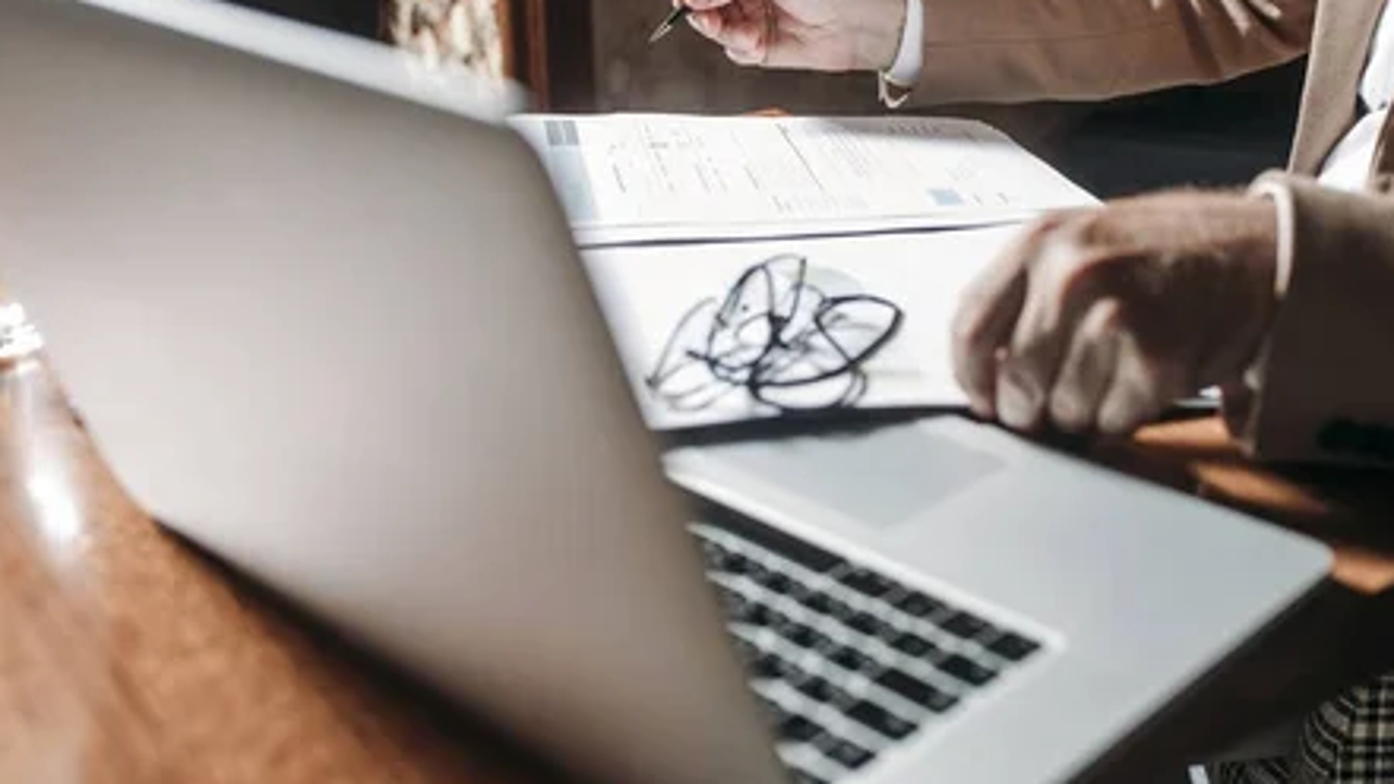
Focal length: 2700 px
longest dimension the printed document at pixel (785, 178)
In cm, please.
The real-world length of the printed document at pixel (785, 178) comes to approximately 26 centimetres.
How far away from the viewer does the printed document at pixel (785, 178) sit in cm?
The depth of the printed document at pixel (785, 178) is 131 centimetres.
